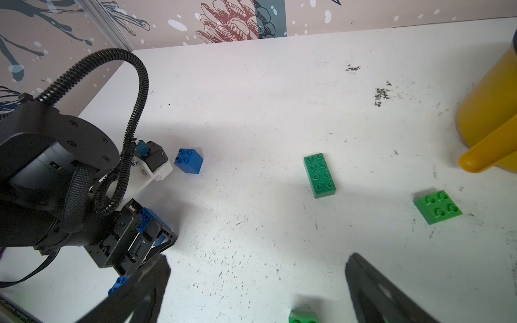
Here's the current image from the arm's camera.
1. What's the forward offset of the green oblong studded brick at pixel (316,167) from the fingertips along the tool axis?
19.6 centimetres.
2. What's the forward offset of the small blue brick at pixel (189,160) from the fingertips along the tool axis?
23.5 centimetres.
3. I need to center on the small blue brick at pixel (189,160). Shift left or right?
Left.
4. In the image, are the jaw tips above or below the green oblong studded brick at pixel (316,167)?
Below.
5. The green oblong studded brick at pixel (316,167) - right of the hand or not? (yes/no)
Yes.
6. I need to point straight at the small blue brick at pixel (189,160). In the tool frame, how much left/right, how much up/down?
12.7 centimetres to the left, 6.4 centimetres down.
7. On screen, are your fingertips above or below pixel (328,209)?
Below.
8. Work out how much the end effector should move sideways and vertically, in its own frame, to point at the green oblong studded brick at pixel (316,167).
9.4 centimetres to the right, 5.5 centimetres down.
